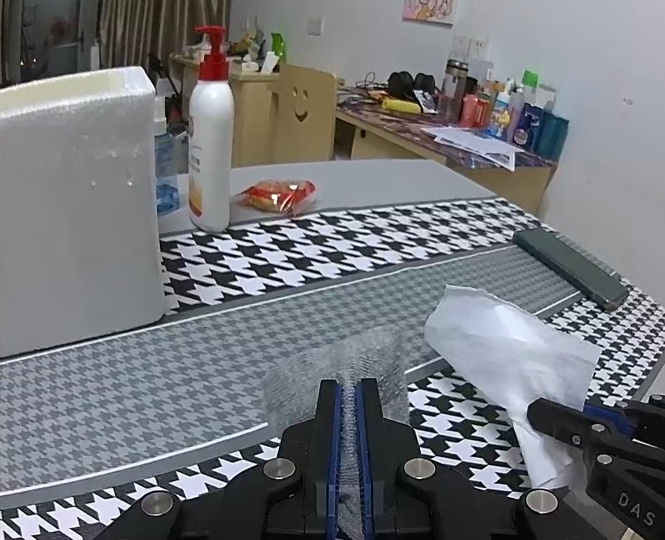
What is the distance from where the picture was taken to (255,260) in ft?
1.16

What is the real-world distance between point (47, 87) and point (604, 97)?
1309 millimetres

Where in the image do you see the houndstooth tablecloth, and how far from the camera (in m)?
[22, 414], 0.175 m

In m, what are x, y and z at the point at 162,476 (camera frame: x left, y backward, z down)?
(0.089, -0.171, 0.105)

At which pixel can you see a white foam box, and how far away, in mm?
(27, 206), 171 mm

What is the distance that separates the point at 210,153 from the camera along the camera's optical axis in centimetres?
33.7

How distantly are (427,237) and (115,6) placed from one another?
12.002 ft

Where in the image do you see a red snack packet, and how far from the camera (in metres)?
[280,193], 0.430 metres

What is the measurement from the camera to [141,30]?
274.1 cm

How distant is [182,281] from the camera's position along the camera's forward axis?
31.0cm

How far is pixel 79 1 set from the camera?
2386mm

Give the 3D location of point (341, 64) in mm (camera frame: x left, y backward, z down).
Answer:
(-42, -1918, -1101)

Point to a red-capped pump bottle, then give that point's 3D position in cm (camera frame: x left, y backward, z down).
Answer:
(212, 148), at (10.9, -33.5, -11.0)

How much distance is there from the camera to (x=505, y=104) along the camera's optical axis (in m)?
1.12

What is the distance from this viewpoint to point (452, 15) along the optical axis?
1.28 m

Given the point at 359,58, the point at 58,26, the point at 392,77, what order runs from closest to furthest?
the point at 392,77 → the point at 359,58 → the point at 58,26

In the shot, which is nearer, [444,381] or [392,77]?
[444,381]

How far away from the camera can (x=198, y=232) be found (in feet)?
1.25

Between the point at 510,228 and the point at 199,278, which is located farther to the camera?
the point at 510,228

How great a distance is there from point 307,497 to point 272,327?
0.701ft

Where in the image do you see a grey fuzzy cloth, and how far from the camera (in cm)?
(343, 364), 13.0 cm

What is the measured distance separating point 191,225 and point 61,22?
148.70 inches

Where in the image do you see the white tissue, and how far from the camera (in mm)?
(511,348), 213 mm
